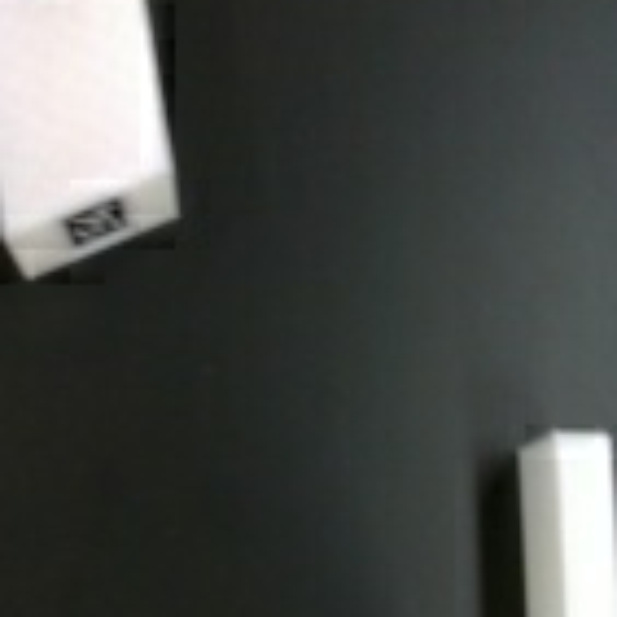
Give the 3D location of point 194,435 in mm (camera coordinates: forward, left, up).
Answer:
(258, 43, -27)

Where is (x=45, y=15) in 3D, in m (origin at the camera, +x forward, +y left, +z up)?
(0.242, 0.092, 0.058)

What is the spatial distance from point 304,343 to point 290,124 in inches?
2.02

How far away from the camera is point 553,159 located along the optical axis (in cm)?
29.4

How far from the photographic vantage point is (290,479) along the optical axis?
0.856 feet

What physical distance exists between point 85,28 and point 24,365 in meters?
0.073

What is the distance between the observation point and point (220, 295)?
10.52 inches

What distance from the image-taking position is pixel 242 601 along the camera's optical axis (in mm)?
252

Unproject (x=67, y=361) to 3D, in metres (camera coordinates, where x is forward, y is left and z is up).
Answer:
(0.256, 0.090, -0.011)

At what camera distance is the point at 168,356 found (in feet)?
0.856

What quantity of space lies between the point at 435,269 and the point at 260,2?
9.4cm

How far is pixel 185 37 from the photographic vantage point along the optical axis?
0.280 meters

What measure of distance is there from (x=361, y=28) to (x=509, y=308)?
3.50 inches

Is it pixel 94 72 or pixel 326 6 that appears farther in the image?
pixel 326 6

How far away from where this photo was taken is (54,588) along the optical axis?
24.4 centimetres

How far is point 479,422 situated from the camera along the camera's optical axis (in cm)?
27.4

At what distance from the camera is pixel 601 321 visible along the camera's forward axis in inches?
11.29

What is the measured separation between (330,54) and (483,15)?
0.221 feet

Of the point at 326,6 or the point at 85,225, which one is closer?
the point at 85,225

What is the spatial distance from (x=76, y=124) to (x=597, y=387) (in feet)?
0.684
